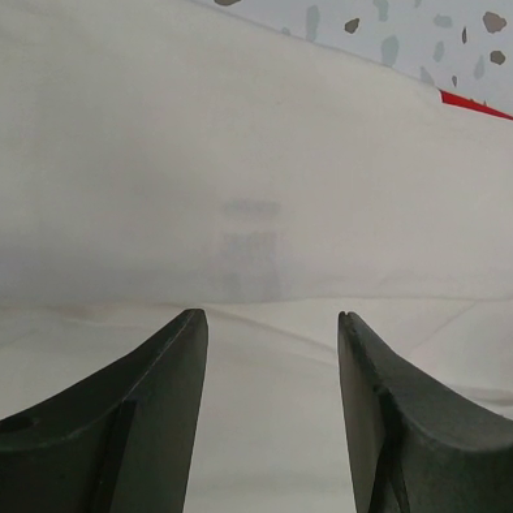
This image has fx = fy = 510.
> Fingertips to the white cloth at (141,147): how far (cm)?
10.6
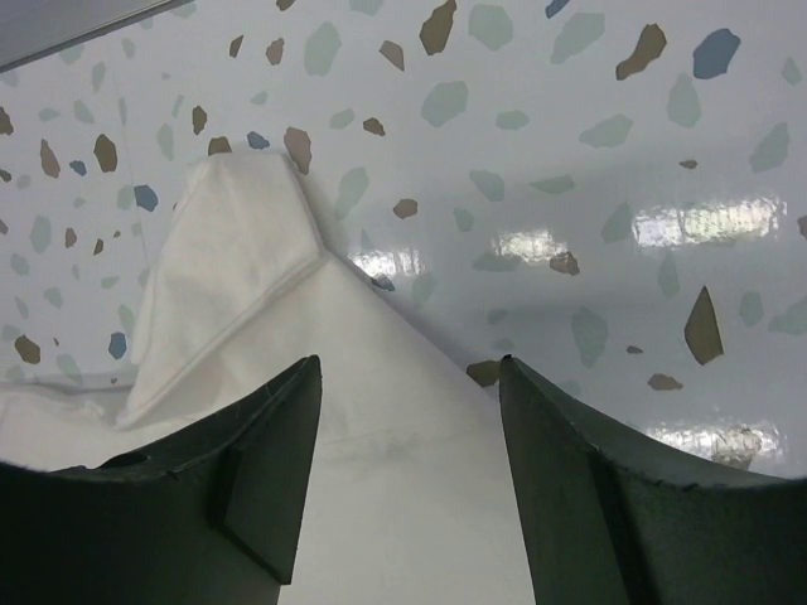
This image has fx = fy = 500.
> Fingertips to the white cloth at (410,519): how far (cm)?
10.4
